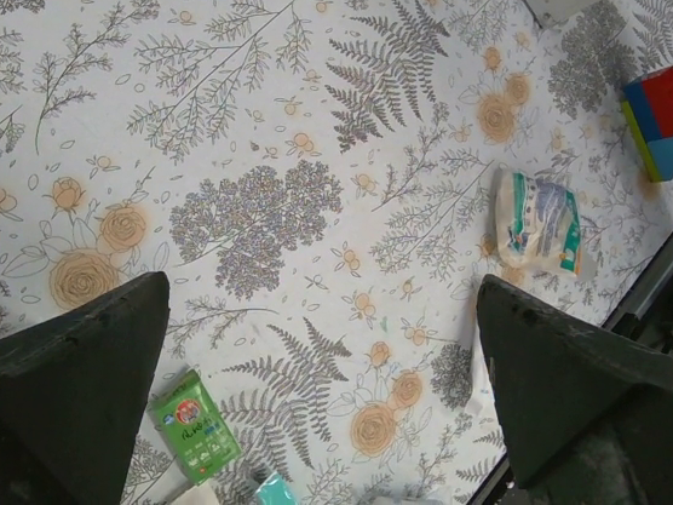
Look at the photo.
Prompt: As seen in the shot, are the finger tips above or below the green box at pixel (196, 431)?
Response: Above.

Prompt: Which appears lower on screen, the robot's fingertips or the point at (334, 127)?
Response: The robot's fingertips.

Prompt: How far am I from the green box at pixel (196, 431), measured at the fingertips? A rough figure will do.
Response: ~23 centimetres.

